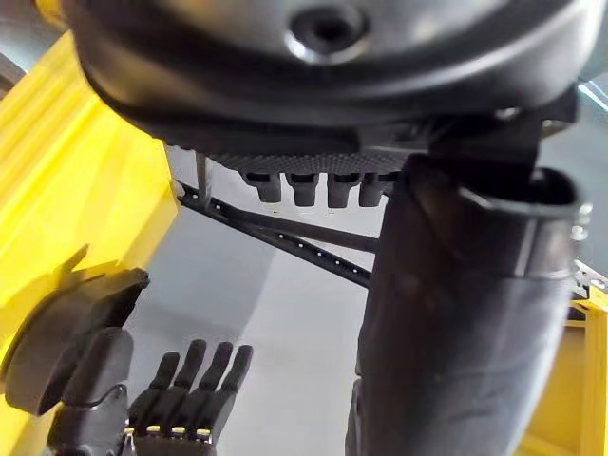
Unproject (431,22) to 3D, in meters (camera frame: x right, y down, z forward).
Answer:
(0.016, -0.030, 0.038)

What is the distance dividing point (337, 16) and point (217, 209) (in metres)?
0.719

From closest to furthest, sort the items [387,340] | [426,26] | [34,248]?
[426,26]
[387,340]
[34,248]

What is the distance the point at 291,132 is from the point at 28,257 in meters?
0.298

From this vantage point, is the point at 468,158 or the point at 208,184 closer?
the point at 468,158

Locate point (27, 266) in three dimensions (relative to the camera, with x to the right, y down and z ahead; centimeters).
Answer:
(-24.5, 1.6, 23.6)

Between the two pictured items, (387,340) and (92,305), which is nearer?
(387,340)

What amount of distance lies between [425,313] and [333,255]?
72.8 centimetres

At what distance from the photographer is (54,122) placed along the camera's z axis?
0.685ft

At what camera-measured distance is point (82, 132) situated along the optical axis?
0.747 feet

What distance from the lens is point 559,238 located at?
44 mm

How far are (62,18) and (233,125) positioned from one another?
32.1 cm

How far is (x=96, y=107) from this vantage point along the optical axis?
23.0 cm

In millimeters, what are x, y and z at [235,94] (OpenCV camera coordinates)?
(-13, -25, 46)

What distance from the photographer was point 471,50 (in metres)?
0.041

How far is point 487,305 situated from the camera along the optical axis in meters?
0.049

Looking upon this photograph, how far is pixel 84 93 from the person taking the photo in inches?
8.61

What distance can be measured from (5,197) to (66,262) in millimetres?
128

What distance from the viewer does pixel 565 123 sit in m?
0.051

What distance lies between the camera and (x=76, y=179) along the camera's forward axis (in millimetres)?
250

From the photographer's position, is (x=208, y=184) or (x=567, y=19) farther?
(x=208, y=184)

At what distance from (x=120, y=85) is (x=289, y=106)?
29mm

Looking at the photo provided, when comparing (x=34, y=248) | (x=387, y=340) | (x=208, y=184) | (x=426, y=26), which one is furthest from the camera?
(x=208, y=184)
